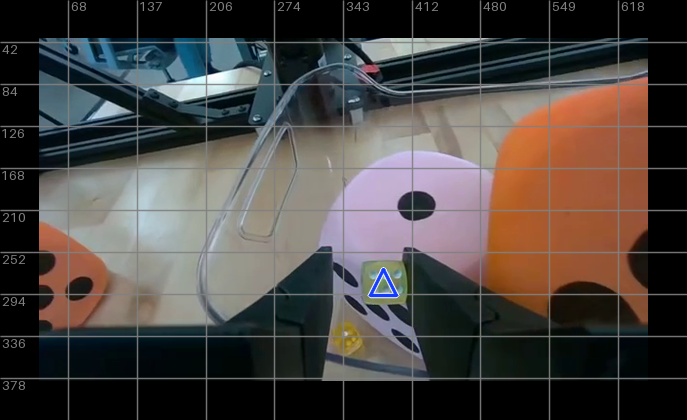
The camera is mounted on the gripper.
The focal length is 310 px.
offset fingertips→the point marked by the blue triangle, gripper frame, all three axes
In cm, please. 0 centimetres to the right, 0 centimetres down and 1 centimetre back.
